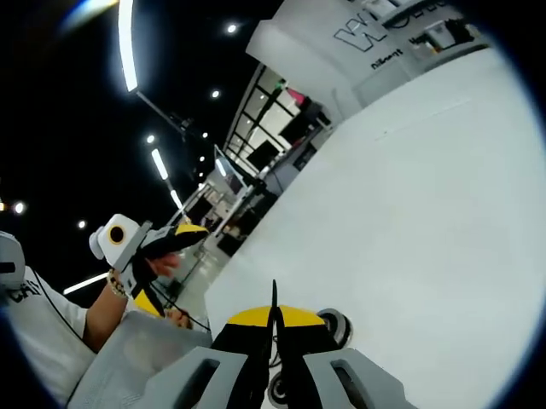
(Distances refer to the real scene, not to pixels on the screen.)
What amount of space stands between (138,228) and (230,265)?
0.389 metres

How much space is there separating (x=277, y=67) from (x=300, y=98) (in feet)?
1.808

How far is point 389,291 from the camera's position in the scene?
123 millimetres

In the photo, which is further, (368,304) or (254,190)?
(254,190)

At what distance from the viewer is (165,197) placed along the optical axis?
4.010 m

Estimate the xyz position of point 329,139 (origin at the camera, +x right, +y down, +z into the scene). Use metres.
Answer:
(0.299, -0.423, 0.895)

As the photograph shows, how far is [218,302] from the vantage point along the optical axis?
0.403 metres

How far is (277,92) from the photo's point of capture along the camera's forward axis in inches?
110.54

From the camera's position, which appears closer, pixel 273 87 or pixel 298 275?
pixel 298 275

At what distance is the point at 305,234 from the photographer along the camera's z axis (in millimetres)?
331

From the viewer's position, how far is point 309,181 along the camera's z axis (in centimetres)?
58.9

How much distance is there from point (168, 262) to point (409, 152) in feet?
1.424

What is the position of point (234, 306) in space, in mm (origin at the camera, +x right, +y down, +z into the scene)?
(-85, 185, 331)

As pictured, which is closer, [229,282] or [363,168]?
[363,168]

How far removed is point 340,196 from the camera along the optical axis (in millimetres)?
332

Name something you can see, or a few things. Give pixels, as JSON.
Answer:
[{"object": "ring", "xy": [273, 296]}]

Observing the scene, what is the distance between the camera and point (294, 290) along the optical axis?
0.769ft

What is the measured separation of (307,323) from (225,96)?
3776mm
